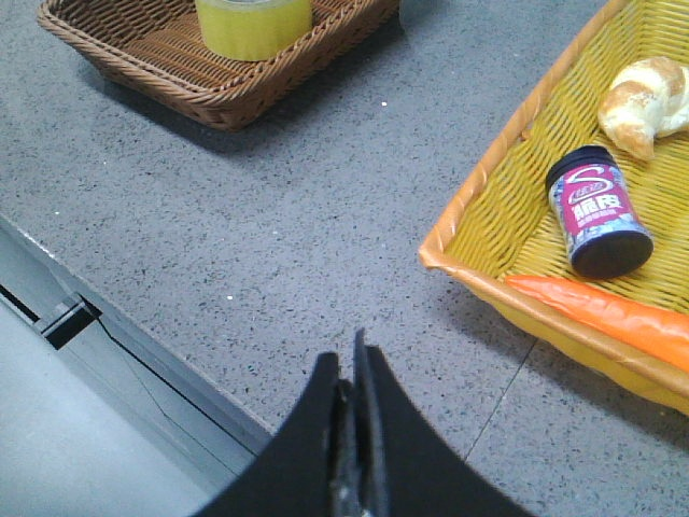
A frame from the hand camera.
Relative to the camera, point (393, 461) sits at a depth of 0.072 m.
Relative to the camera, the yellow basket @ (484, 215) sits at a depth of 0.330 m.
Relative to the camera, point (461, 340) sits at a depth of 0.331 m.
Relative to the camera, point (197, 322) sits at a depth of 0.343 m.
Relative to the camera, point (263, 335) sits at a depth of 0.336 m.
